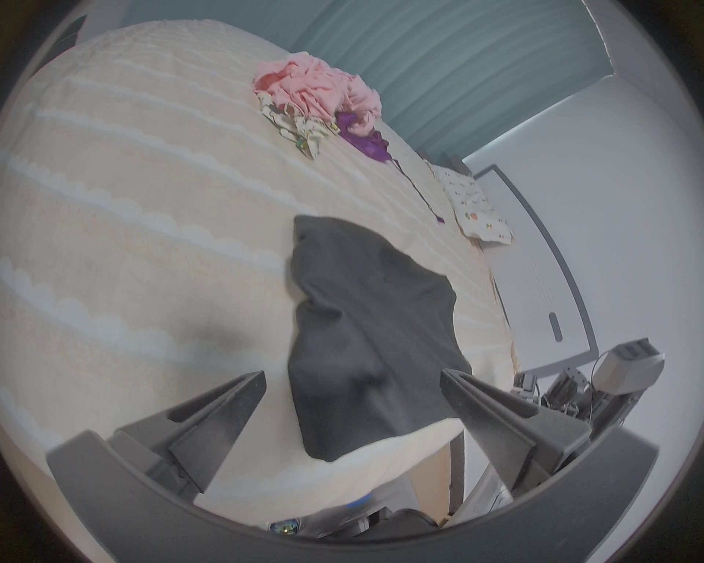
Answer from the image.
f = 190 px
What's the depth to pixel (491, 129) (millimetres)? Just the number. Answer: 1109
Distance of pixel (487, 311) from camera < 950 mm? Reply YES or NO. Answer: YES.
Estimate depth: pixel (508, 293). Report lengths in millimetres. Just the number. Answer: 891
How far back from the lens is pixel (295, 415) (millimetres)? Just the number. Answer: 108
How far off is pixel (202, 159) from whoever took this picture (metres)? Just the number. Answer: 0.127
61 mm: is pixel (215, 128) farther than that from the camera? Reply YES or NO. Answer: YES.
